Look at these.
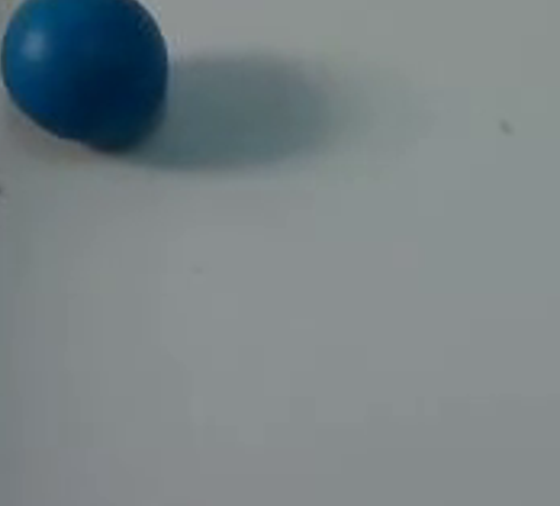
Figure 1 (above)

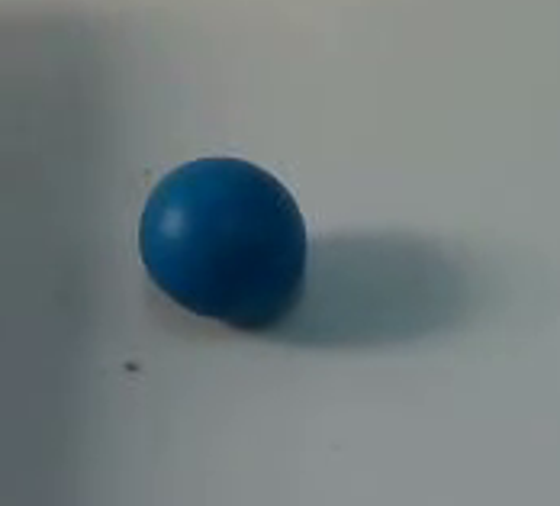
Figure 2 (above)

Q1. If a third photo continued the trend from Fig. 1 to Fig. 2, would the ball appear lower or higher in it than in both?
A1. lower

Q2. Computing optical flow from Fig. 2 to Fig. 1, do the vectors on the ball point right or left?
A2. left

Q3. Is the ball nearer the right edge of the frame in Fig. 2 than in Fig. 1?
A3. yes

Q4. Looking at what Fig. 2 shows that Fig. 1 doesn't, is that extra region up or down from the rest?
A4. up

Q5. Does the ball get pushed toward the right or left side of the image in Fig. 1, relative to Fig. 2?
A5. left

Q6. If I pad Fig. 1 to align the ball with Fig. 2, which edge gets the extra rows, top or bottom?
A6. top

